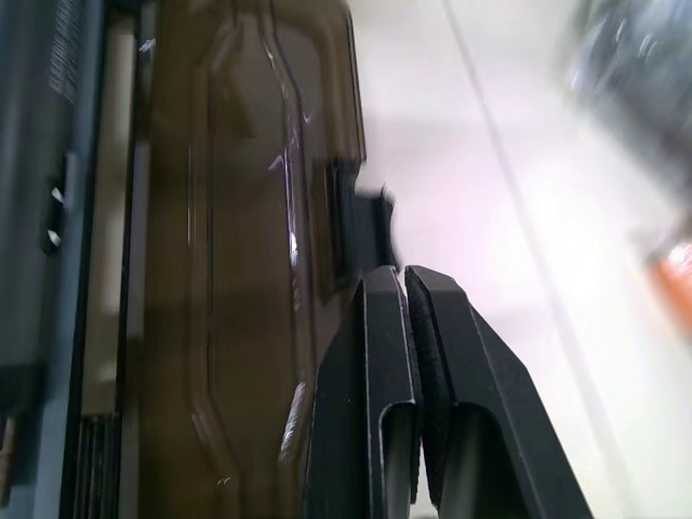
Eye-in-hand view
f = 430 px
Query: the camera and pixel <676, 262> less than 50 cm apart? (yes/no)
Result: yes
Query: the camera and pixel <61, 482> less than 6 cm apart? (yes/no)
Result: no
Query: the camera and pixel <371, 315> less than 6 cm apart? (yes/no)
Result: no
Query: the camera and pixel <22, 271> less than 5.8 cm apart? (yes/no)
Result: no
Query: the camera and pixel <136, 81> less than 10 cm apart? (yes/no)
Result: no
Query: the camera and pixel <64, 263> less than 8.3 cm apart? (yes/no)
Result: no
